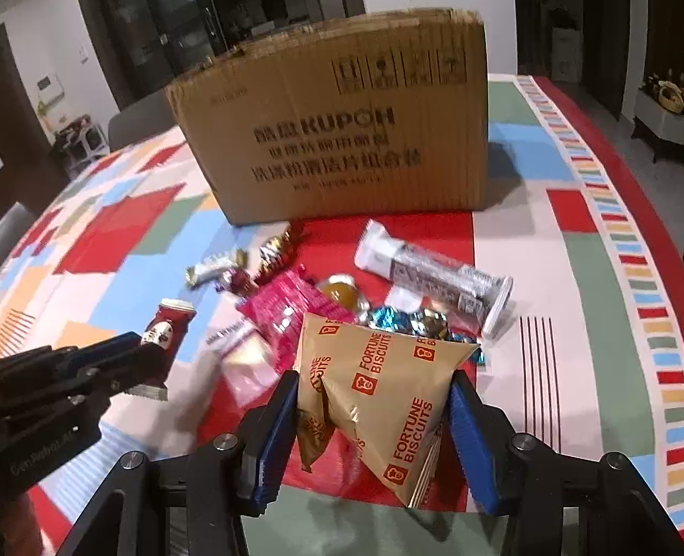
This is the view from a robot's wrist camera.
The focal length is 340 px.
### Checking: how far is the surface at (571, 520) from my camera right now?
Depth: 9.5 centimetres.

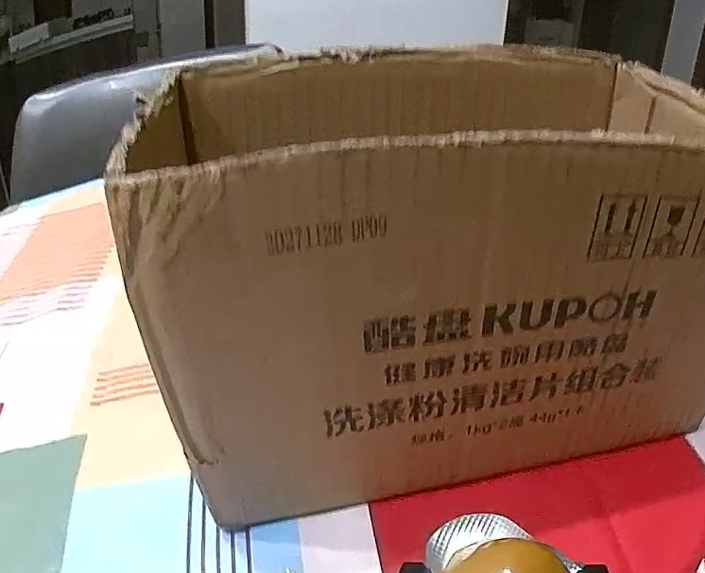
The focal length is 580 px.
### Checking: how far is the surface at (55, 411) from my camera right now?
Depth: 29.7 centimetres.

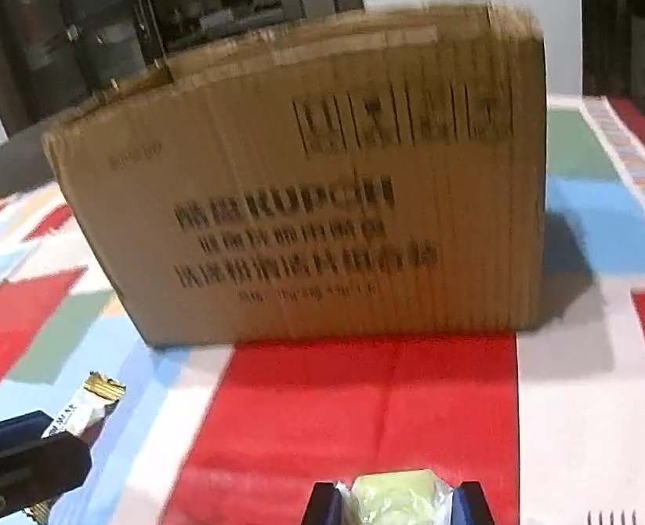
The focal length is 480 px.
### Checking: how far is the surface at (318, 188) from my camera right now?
Depth: 20.2 centimetres.

